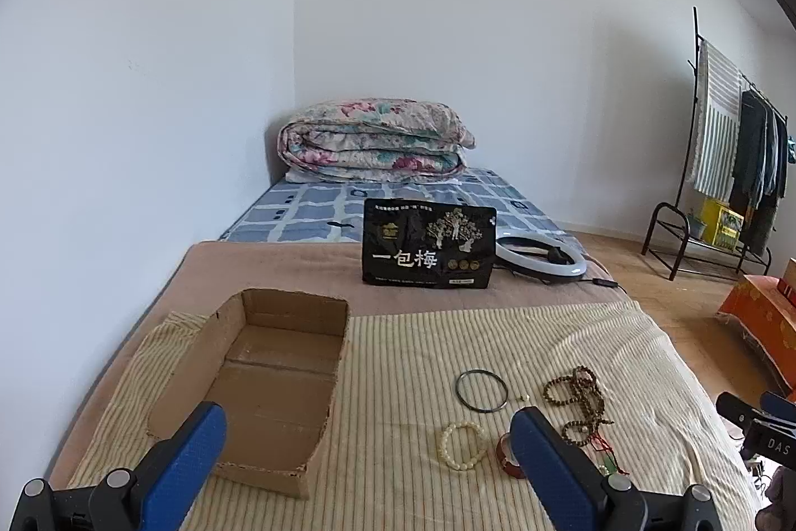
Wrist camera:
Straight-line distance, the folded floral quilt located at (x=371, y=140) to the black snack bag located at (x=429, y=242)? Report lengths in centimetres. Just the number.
79.7
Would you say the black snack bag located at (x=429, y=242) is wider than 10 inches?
no
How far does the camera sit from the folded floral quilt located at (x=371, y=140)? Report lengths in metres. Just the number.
1.186
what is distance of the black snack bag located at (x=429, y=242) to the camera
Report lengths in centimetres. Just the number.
58.5
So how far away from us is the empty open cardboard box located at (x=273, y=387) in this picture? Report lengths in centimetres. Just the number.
40.3
